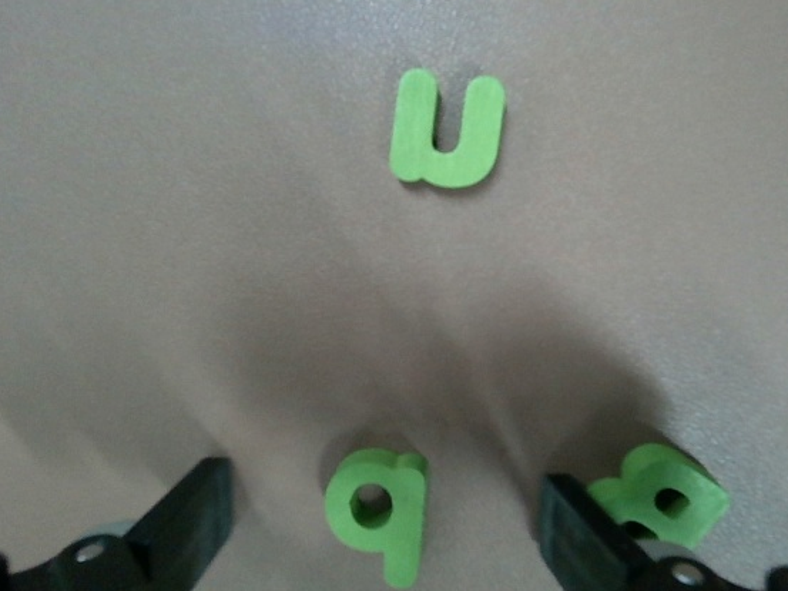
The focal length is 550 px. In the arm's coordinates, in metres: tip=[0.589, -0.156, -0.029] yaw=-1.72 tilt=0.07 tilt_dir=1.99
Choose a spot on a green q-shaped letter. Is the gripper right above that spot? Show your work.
Green q-shaped letter: pixel (379, 509)
Where the gripper would land: (391, 486)
Offset right in the image ≈ -0.001 m
Offset up in the image ≈ 0.005 m (measured parallel to the ground, though from here the point appears below the landing spot)
Image right, in the arm's axes = (cos(yaw), sin(yaw)) = (cos(-1.72), sin(-1.72)) = (-0.149, -0.989)
Image up, in the arm's axes = (-sin(yaw), cos(yaw)) = (0.989, -0.149)
Move = offset right × image right + offset up × image up = -0.001 × (-0.149, -0.989) + 0.005 × (0.989, -0.149) = (0.005, 0.000) m
Goal = tip + move = (0.589, -0.156) + (0.005, 0.000) = (0.594, -0.156) m
Length of the move = √(0.005² + 0.000²) = 0.005 m
Lined up (within 0.02 m)? 0.005 < 0.02, so yes
